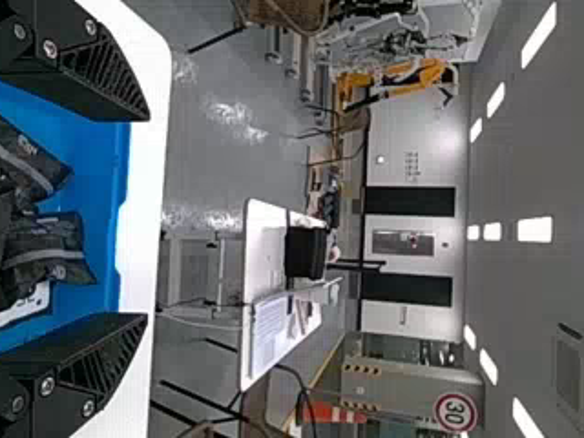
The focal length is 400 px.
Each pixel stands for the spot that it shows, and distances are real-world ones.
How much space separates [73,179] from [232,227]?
2378 mm

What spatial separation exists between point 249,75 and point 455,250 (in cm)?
794.8

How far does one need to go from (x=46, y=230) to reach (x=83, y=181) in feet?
0.231

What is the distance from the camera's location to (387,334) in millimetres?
9722

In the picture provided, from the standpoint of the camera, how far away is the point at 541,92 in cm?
485.2

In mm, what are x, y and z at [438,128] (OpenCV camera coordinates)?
(3547, -2187, 9553)

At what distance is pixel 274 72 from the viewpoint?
3.546 m

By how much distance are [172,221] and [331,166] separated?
386.2 cm

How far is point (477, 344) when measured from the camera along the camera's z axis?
8011 mm

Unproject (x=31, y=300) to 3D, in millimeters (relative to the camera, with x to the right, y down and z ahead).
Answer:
(-298, 93, 445)

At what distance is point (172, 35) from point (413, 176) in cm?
854.6

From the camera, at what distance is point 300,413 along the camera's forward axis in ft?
15.756

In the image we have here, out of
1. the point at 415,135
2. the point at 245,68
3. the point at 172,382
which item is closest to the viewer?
the point at 172,382

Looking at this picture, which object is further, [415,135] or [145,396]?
[415,135]

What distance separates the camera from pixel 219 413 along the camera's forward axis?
2668mm

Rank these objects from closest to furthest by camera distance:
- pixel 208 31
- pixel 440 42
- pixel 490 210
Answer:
1. pixel 208 31
2. pixel 440 42
3. pixel 490 210

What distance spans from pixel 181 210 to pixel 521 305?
4.988 meters

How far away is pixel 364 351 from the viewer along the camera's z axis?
980.7 cm

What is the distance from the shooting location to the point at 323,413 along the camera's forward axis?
15.254 ft

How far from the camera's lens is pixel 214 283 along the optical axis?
98.50 inches

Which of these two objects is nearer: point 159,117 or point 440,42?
point 159,117

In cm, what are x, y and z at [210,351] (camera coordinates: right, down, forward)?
(-52.0, 84.9, 252.4)

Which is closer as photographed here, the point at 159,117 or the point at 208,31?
the point at 159,117
